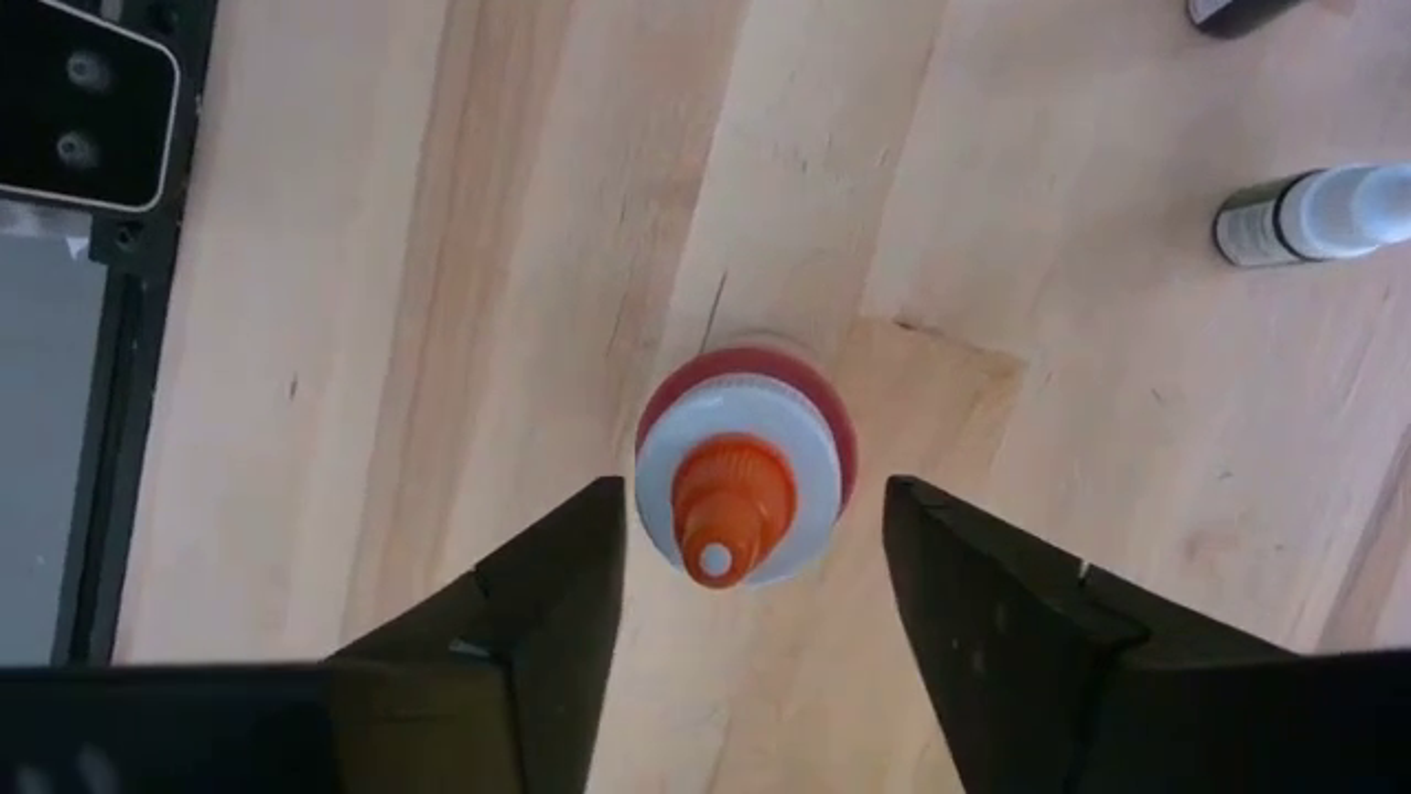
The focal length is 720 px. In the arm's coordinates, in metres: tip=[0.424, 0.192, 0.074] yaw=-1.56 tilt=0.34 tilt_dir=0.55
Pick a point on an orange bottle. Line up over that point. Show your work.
Orange bottle: at (739, 486)
Spot straight below the gripper: (771, 513)
Gap right in the picture ≈ -0.001 m
Gap up in the picture ≈ 0.010 m
Picture right, in the arm's axes = (cos(yaw), sin(yaw)) = (cos(-1.56), sin(-1.56)) = (0.011, -1.000)
Picture up, in the arm's axes = (-sin(yaw), cos(yaw)) = (1.000, 0.011)
Move = gap right · picture right + gap up · picture up = -0.001 · (0.011, -1.000) + 0.010 · (1.000, 0.011) = (0.010, 0.001) m
Target = tip + move = (0.424, 0.192) + (0.010, 0.001) = (0.434, 0.193) m
Length of the move = √(0.010² + 0.001²) = 0.010 m
Already lined up (within 0.02 m)? 0.010 < 0.02, so yes
